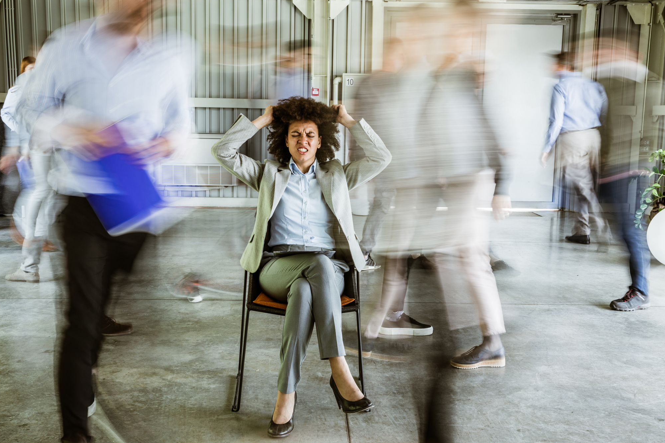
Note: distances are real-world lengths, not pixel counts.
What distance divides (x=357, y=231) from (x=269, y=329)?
731 millimetres

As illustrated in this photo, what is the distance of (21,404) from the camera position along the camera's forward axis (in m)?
1.97

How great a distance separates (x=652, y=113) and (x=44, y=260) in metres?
4.20

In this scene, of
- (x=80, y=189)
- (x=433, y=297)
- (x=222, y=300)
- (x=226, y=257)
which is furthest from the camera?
(x=226, y=257)

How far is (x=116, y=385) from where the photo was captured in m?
2.15

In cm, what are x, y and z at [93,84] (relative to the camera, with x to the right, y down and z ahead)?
(-50, -29, 113)

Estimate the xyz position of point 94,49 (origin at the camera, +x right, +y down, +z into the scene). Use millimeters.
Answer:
(-512, -372, 1160)

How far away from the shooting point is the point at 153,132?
3.92ft

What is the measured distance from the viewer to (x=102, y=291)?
1462 mm

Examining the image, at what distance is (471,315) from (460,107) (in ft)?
2.67

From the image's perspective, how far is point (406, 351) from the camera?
251cm

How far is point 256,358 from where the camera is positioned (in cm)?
247

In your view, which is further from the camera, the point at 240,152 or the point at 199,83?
the point at 199,83

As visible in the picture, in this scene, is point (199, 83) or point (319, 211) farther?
point (199, 83)

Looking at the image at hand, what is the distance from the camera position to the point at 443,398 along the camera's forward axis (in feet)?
2.34

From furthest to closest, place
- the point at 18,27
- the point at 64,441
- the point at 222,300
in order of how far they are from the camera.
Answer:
the point at 18,27 > the point at 222,300 > the point at 64,441

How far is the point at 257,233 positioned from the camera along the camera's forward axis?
6.39 ft

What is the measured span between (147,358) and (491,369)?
154 centimetres

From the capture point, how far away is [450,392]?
2.36 feet

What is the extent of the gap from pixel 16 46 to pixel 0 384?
6874mm

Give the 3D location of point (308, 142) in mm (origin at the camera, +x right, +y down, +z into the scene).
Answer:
(-90, -290, 1981)

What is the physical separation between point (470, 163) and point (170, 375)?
6.57 ft

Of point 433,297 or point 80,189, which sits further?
point 80,189
